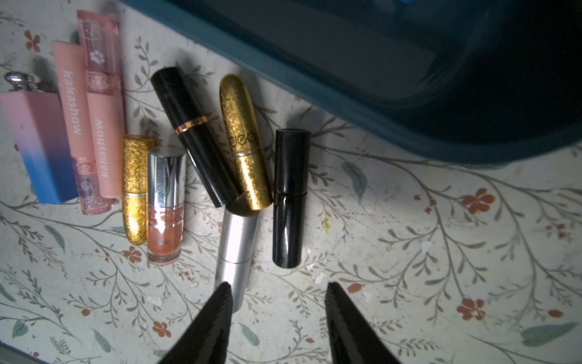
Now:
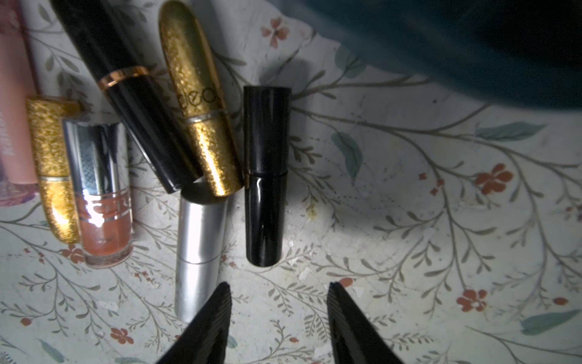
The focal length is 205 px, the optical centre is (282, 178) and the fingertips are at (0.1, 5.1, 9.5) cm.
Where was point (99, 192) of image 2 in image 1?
[165, 205]
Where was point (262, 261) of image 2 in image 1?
[285, 264]
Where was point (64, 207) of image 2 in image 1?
[137, 216]
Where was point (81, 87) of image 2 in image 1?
[155, 128]
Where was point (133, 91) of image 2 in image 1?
[198, 133]
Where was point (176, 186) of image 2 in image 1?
[223, 202]
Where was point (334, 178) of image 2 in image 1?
[344, 197]
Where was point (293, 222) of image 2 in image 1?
[311, 233]
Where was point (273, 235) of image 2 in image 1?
[294, 244]
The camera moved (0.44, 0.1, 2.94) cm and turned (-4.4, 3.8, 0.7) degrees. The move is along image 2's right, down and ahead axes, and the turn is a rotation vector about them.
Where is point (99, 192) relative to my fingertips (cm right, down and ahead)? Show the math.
In image 1: (165, 205)
Lens distortion: small
With the camera's turn undone = (165, 205) rotated by (4.4, -3.8, -0.7) degrees = (147, 191)
Parallax in x = 147 - 99 = 48 px
Pixels from centre = 147 - 282 = -135 px
Depth = (focal length * move right - pixels from centre * move ahead) / parallax = (205 * 0.44 - (-135) * 2.94) / 48 = (90.2 - (-396.9)) / 48 = 487.1 / 48 = 10.1 cm
Right of the camera = (x - centre x) * depth / focal length = (99 - 282) * 10.1 / 205 = -9.0 cm
Down from the camera = (y - centre y) * depth / focal length = (192 - 178) * 10.1 / 205 = 0.7 cm
Offset = (right, down, depth) - fingertips = (-9.0, 0.7, 10.1) - (0.1, 5.1, 9.5) = (-9.1, -4.4, 0.6) cm
Would the fingertips close on that exact spot? no
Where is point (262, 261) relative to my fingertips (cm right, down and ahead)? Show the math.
In image 1: (285, 264)
Lens distortion: small, but non-square pixels can throw off triangulation
Depth by eye ≈ 10.5 cm
Right of the camera ≈ -1.0 cm
Down from the camera ≈ 4.0 cm
Offset = (right, down, depth) - fingertips = (-1.0, 4.0, 10.5) - (0.1, 5.1, 9.5) = (-1.1, -1.1, 1.0) cm
Would the fingertips close on that exact spot? maybe
